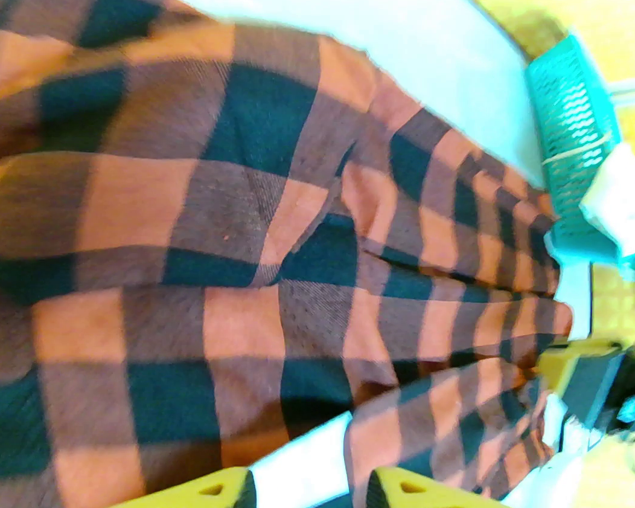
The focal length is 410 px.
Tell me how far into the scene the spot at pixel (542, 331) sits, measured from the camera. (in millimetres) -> The camera is 361 millimetres from the spot at pixel (542, 331).
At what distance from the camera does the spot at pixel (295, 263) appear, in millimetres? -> Roughly 202 millimetres from the viewpoint.
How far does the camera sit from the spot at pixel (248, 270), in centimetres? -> 18.2 centimetres from the camera.
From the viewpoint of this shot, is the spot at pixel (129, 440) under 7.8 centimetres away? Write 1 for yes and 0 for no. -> 0
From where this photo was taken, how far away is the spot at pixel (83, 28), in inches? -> It's about 5.5 inches away.
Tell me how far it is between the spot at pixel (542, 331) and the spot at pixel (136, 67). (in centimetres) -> Just about 40.9 centimetres.
